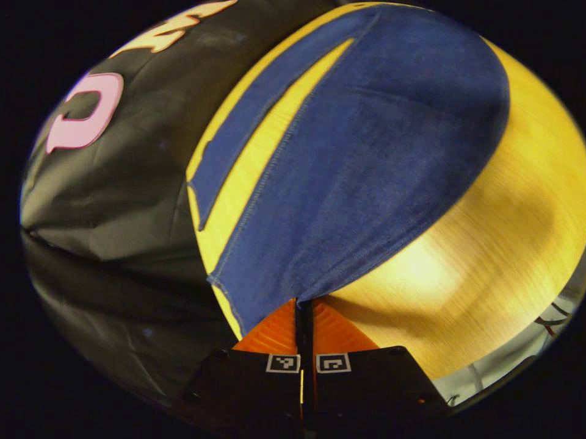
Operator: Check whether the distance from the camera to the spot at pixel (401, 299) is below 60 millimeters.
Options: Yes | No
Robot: No
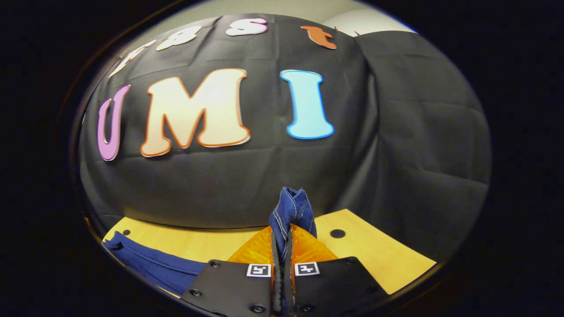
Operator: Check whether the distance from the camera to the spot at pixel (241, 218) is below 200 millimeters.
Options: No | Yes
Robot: No
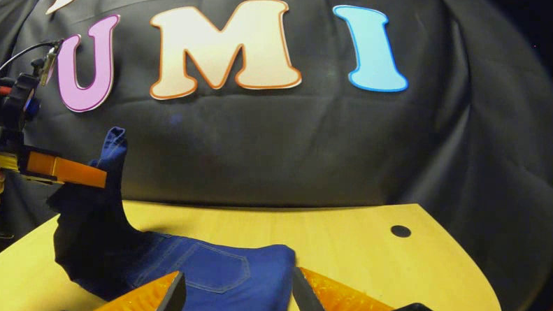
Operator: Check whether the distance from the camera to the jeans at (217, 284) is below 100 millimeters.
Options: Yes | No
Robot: No
